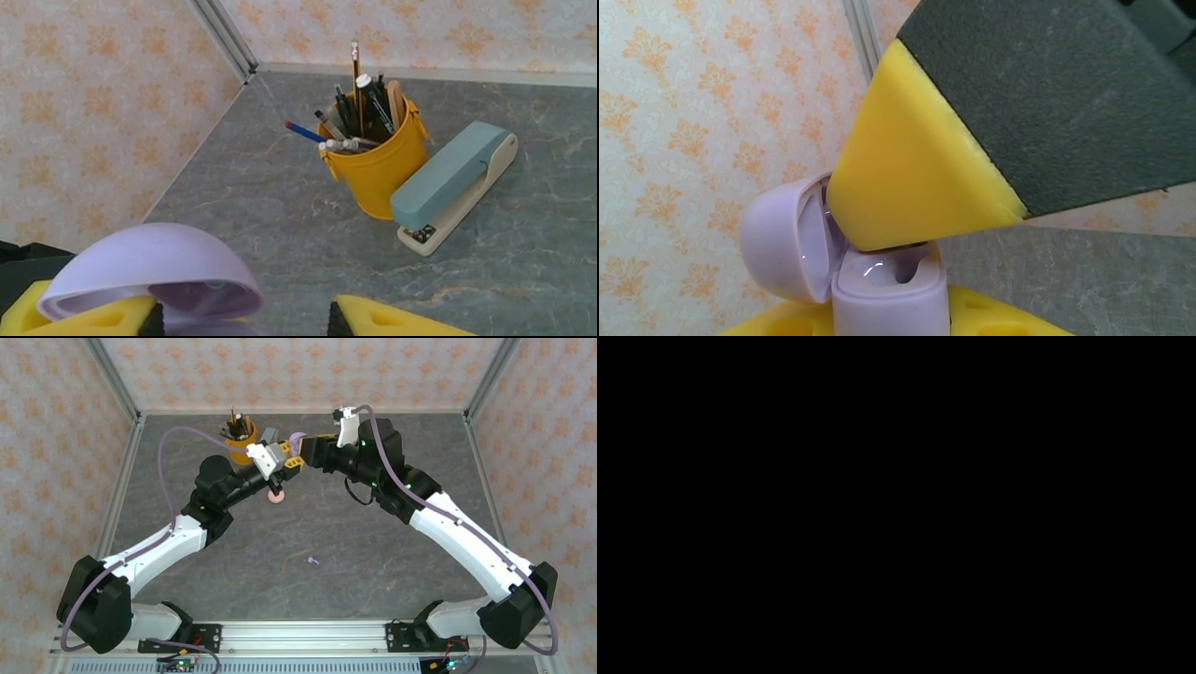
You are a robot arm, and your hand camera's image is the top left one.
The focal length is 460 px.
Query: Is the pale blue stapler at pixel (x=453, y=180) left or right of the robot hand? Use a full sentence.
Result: To grasp the pale blue stapler at pixel (x=453, y=180), the jaws have to slide right.
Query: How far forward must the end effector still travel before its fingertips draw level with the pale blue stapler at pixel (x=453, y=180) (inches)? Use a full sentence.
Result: The approach depth from the fingertips to the pale blue stapler at pixel (x=453, y=180) is about 12.0 inches.
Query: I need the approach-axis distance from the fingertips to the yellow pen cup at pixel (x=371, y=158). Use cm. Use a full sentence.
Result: Measured along the approach axis, the fingertips are short of the yellow pen cup at pixel (x=371, y=158) by 31.5 centimeters.
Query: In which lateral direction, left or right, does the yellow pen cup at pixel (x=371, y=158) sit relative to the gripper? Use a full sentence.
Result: To bring the tool in line with the yellow pen cup at pixel (x=371, y=158), nudge it right.
